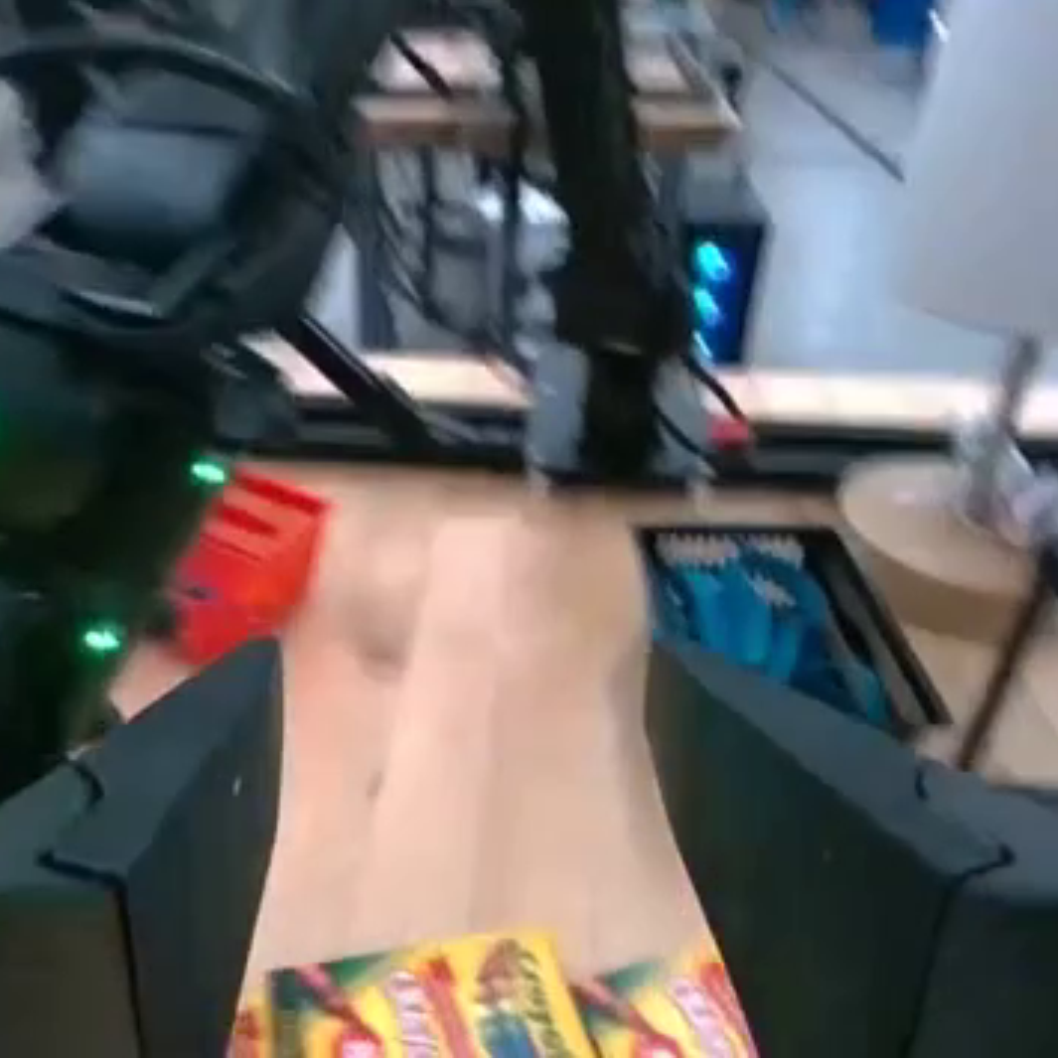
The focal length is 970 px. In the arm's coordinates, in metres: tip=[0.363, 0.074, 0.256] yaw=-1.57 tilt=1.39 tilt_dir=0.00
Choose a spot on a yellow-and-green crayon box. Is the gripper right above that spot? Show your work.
Yellow-and-green crayon box: at (466, 996)
Spot straight below the gripper: below the image
Gap right in the image ≈ 0.010 m
Gap up in the image ≈ 0.119 m
Image right, in the arm's axes = (cos(yaw), sin(yaw)) = (cos(-1.57), sin(-1.57)) = (0.001, -1.000)
Image up, in the arm's axes = (-sin(yaw), cos(yaw)) = (1.000, 0.001)
Move = gap right * image right + gap up * image up = 0.010 * (0.001, -1.000) + 0.119 * (1.000, 0.001) = (0.119, -0.010) m
New position = tip + move = (0.363, 0.074) + (0.119, -0.010) = (0.482, 0.064) m
Length of the move = sqrt(0.119^2 + (-0.010)^2) = 0.119 m
Lined up (within 0.02 m)? 0.119 >= 0.02, so no
